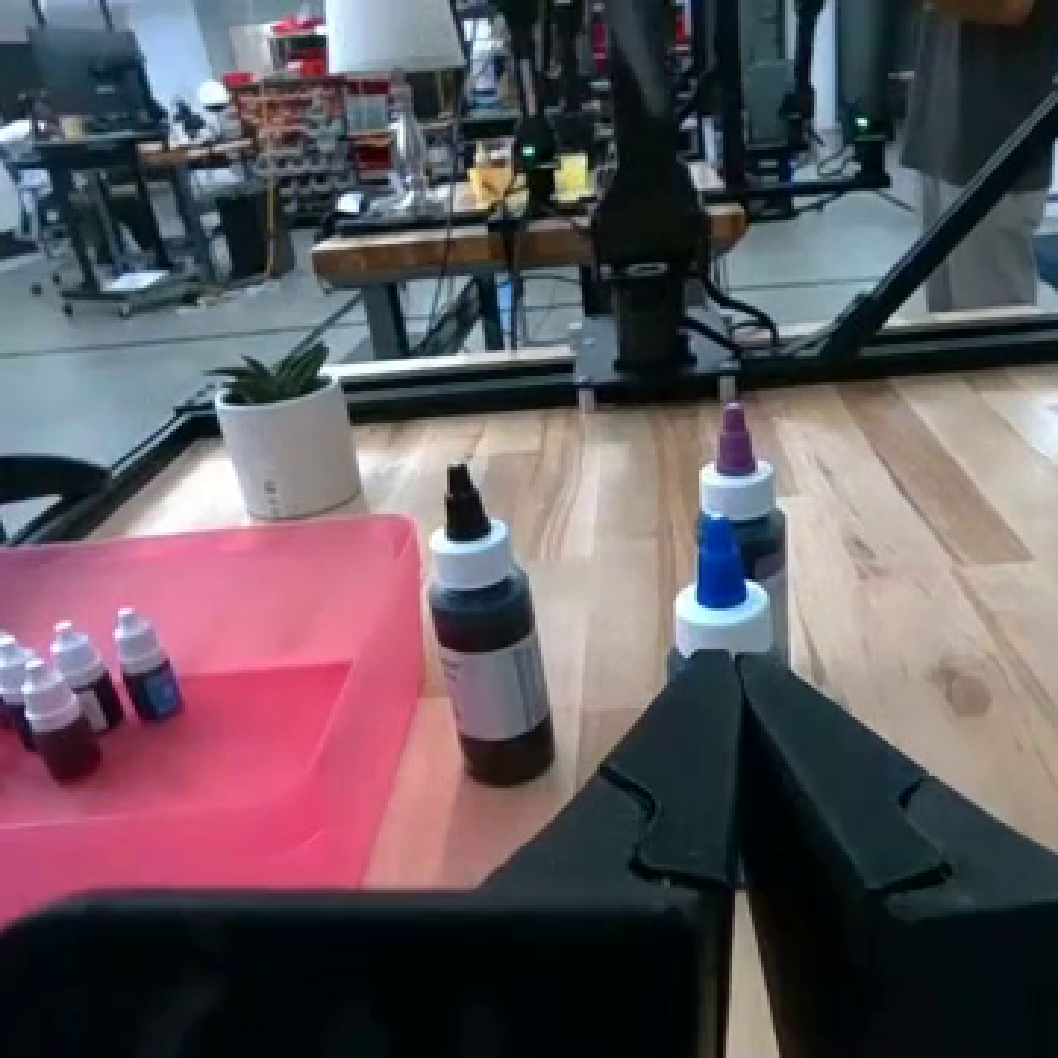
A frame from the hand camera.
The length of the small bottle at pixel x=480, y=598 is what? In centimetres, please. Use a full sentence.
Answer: The estimated length of the small bottle at pixel x=480, y=598 is 12.2 centimetres.
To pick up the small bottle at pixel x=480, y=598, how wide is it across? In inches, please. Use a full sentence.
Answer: The true width of the small bottle at pixel x=480, y=598 is 1.3 inches.
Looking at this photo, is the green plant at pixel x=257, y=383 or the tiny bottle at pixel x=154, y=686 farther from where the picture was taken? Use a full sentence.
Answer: Measured from the camera, the farther of the green plant at pixel x=257, y=383 and the tiny bottle at pixel x=154, y=686 is the green plant.
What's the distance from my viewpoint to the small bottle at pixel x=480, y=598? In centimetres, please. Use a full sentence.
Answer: Relative to the camera, the small bottle at pixel x=480, y=598 sits at a depth of 33.0 centimetres.
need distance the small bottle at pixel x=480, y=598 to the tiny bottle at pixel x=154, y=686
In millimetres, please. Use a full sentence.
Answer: The straight-line distance between the small bottle at pixel x=480, y=598 and the tiny bottle at pixel x=154, y=686 is 180 millimetres.
